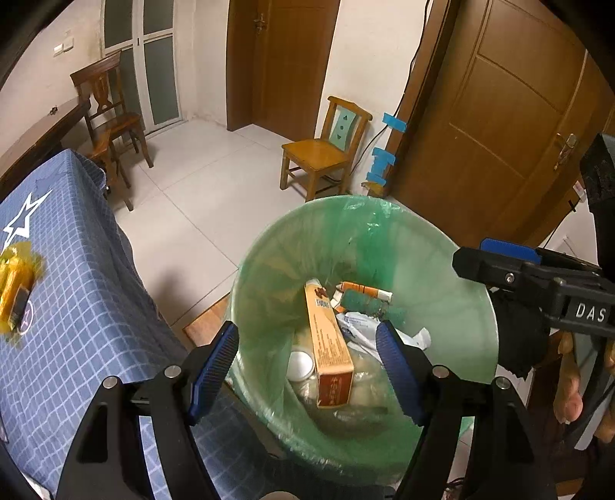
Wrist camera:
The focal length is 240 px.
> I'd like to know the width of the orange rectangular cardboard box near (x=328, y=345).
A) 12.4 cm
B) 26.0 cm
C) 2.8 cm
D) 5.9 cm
C) 2.8 cm
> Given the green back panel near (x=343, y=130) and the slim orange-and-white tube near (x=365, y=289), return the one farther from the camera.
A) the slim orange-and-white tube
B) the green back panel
B) the green back panel
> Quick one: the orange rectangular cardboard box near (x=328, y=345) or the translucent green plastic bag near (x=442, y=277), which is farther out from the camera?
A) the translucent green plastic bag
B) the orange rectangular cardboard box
A) the translucent green plastic bag
